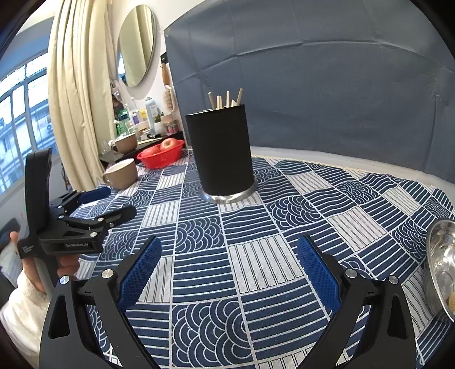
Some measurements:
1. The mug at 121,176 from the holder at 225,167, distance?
12.9 inches
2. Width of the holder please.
3.9 inches
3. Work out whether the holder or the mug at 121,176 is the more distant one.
the mug
